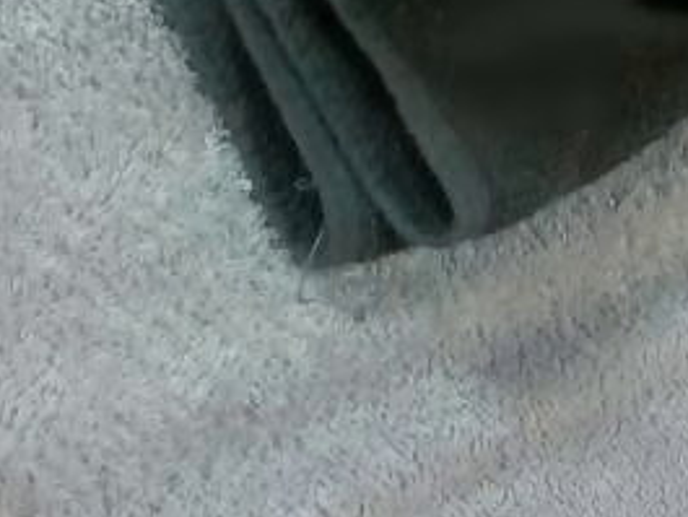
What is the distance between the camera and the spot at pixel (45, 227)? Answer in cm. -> Looks like 29.7 centimeters.
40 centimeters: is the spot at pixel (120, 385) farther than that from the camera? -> No
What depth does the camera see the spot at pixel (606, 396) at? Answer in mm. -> It's 356 millimeters away.
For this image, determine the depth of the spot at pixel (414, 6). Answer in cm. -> It's about 32.7 centimeters away.
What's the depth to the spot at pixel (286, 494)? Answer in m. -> 0.309 meters from the camera.
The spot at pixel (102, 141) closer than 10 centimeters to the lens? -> No
